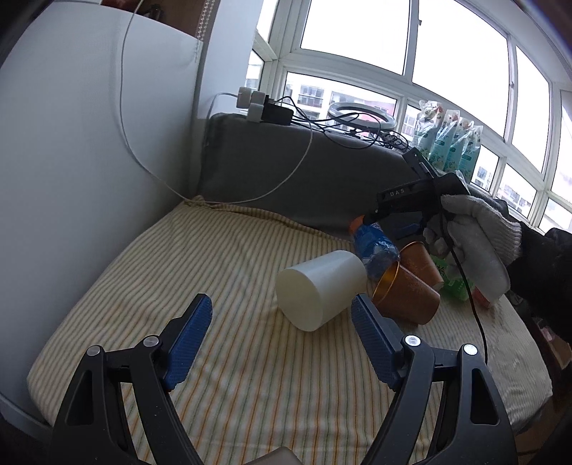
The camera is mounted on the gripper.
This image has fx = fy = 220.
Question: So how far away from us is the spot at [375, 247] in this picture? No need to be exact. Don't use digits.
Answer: Thirty-two centimetres

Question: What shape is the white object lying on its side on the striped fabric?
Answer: Roughly cylindrical

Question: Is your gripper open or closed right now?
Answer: My gripper is open.

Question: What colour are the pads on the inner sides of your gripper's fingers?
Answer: The pads are dark blue.

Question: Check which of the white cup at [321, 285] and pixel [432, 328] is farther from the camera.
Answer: Pixel [432, 328]

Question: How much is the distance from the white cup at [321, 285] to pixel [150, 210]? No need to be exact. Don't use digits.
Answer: Thirty-seven centimetres

